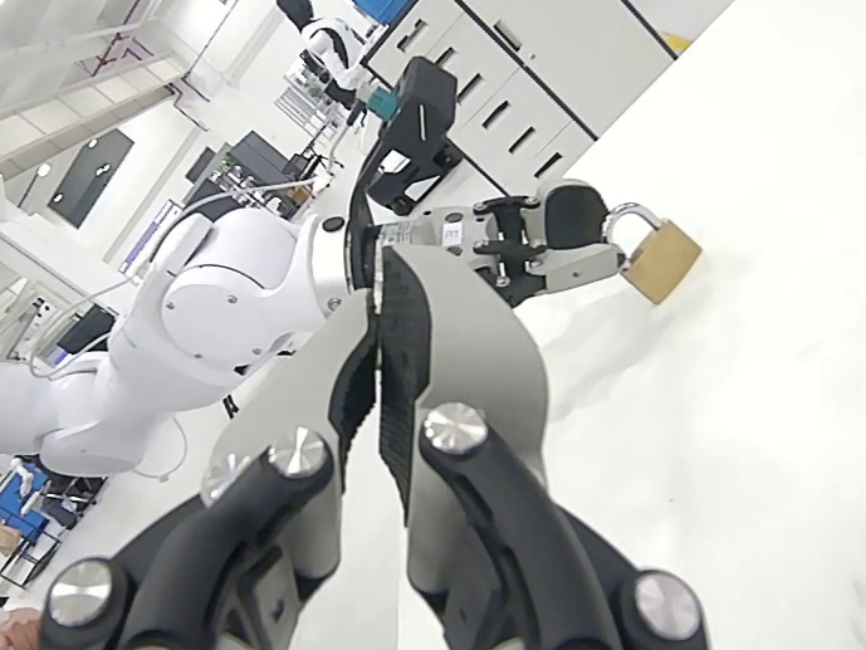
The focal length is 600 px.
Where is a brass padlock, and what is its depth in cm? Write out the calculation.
Position in the image: (665, 255)
Edges: (622, 274), (667, 221)
Span in pixels = √((667 − 622)² + (274 − 221)²) = 70 px
True span ≈ 4.2 cm
Depth = focal length × true span ÷ span in pixels = 600 × 4.2 ÷ 70 = 36.0 cm
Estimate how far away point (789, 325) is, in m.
0.286
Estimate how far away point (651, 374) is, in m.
0.347
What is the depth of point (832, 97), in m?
0.354
